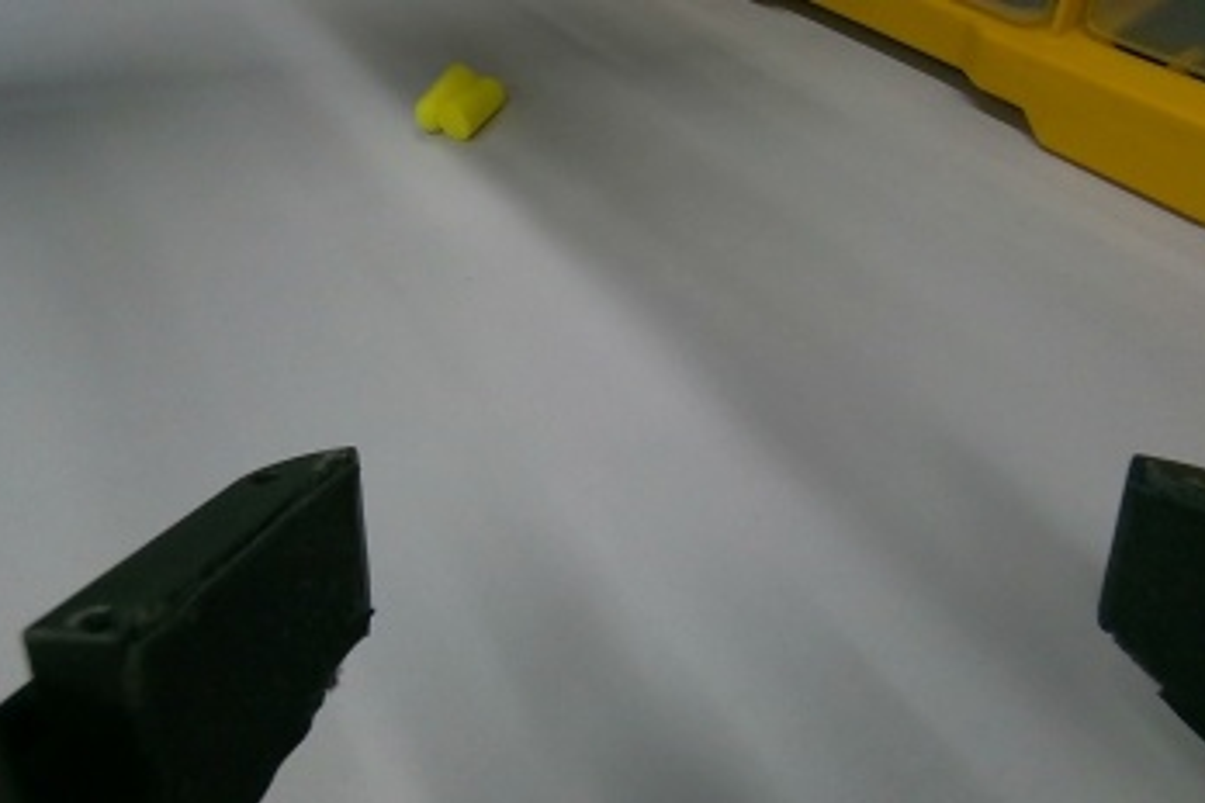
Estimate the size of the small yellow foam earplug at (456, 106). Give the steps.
Physical size ≈ 2.4 cm
Edge pixels: (436, 131), (483, 76)
Size in pixels = √((483 - 436)² + (131 - 76)²) = 72 px
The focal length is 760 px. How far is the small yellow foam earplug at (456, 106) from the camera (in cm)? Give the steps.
Depth = focal length · physical size / size in pixels = 760 · 2.4 / 72 = 25.3 cm
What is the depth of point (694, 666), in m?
0.136
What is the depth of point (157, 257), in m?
0.230
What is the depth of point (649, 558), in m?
0.150
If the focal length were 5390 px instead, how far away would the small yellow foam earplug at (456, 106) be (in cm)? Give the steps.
Depth = focal length · physical size / size in pixels = 5390 · 2.4 / 72 = 179.7 cm
